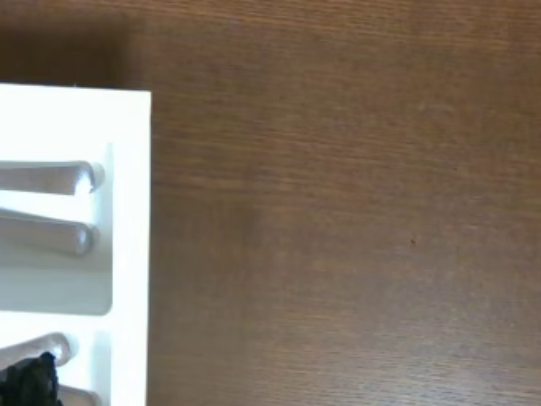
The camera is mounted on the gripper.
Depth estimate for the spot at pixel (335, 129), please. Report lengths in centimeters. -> 30.2
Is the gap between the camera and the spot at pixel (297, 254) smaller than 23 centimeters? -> No
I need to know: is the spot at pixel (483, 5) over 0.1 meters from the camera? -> Yes
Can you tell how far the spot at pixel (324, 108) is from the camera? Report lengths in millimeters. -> 301
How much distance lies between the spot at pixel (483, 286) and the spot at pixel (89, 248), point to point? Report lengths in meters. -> 0.237
